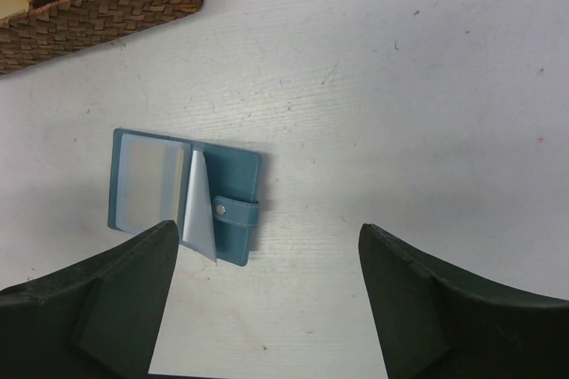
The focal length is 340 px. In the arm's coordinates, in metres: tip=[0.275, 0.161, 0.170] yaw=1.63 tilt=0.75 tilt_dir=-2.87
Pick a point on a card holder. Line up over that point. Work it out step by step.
Card holder: at (184, 181)
Going straight down, the gripper lands at: (305, 183)
Error right in the picture: about -0.111 m
Error up in the picture: about 0.002 m
Picture right, in the arm's axes = (cos(yaw), sin(yaw)) = (cos(1.63), sin(1.63)) = (-0.059, 0.998)
Picture up, in the arm's axes = (-sin(yaw), cos(yaw)) = (-0.998, -0.059)
Move = error right * picture right + error up * picture up = -0.111 * (-0.059, 0.998) + 0.002 * (-0.998, -0.059) = (0.005, -0.111) m
Goal = tip + move = (0.275, 0.161) + (0.005, -0.111) = (0.280, 0.050) m
Length of the move = sqrt(0.005^2 + (-0.111)^2) = 0.111 m
Lined up before the move (within 0.02 m)? 0.111 >= 0.02, so no
